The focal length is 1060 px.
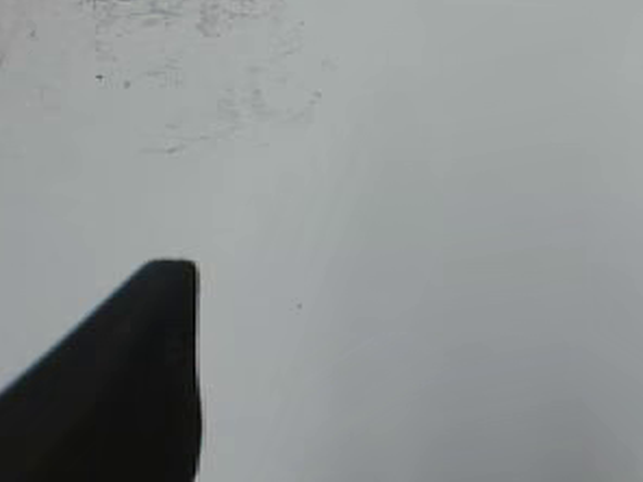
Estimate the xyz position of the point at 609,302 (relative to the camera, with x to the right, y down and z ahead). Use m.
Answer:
(0.094, 0.021, 0.344)

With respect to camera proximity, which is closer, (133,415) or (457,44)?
(133,415)

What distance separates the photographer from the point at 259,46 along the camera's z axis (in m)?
0.388

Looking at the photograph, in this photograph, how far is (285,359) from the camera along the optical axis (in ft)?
1.107

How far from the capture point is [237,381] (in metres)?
0.335

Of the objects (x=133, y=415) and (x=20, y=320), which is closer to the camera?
(x=133, y=415)

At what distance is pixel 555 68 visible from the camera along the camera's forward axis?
0.384m

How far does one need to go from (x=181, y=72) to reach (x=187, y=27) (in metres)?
0.021

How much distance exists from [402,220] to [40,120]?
0.128 meters

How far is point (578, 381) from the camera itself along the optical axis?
0.333m

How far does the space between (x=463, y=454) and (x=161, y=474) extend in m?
0.228

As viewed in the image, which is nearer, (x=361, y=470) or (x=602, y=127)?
(x=361, y=470)

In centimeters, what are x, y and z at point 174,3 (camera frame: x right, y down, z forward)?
(-5.4, -8.8, 39.7)

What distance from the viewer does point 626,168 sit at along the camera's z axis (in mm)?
366

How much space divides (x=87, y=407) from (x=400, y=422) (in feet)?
0.803

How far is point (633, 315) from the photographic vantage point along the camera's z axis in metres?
0.342

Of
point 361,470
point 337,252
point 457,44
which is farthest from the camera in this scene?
point 457,44

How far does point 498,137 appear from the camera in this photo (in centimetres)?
37.1

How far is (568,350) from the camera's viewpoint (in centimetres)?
33.7

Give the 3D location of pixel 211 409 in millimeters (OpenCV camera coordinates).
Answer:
(-32, 49, 332)

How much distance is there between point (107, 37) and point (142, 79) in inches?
0.88

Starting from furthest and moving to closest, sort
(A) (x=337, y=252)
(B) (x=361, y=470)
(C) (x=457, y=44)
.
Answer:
(C) (x=457, y=44)
(A) (x=337, y=252)
(B) (x=361, y=470)

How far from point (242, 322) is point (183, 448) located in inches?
9.00
